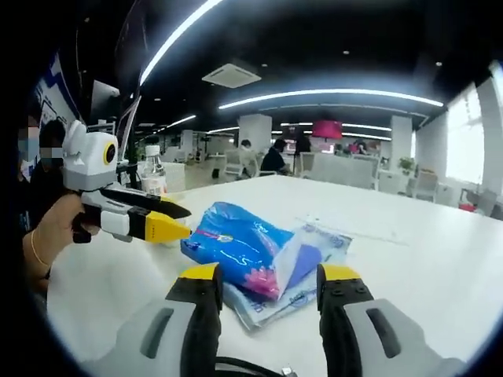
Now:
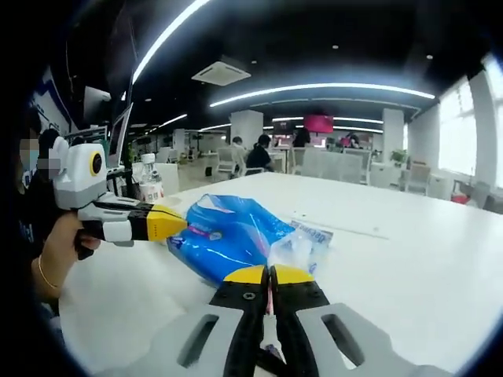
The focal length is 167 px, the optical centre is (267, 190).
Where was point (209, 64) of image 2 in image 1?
[220, 65]
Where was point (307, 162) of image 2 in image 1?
[316, 168]
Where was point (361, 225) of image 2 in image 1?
[376, 231]
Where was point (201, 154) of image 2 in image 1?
[208, 156]
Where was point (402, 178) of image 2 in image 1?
[410, 186]
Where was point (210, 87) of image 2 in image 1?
[220, 89]
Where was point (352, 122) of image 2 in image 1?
[361, 128]
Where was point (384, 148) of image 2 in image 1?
[392, 155]
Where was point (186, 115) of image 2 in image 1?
[195, 116]
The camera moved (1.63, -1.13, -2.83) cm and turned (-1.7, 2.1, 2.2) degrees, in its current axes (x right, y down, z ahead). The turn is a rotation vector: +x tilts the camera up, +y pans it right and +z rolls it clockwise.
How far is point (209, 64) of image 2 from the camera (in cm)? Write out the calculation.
Same point in image 1: (220, 65)
Lens distortion: too large to triangulate
Depth by eye ≈ 249.6 cm
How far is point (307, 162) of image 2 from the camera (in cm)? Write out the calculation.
Same point in image 1: (316, 168)
Lens distortion: small
With the camera's turn undone = (316, 168) rotated by (1.7, -2.1, -2.2) degrees = (309, 161)
Shift in x = 309 - 307 = 2 px, too small to triangulate
Depth by eye ≈ 124.0 cm
